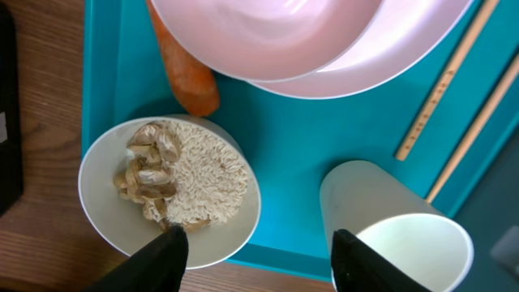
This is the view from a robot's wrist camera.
Quick one: is the large teal plastic tray @ (298, 136) right or left of the gripper in the frame?
=> Right
right or left: where does the carrot @ (190, 75) have to go to get to the large teal plastic tray @ (298, 136)?
=> Right
Is the large teal plastic tray @ (298, 136) located up or down from the carrot @ (190, 75), as seen in the picture?
=> Down
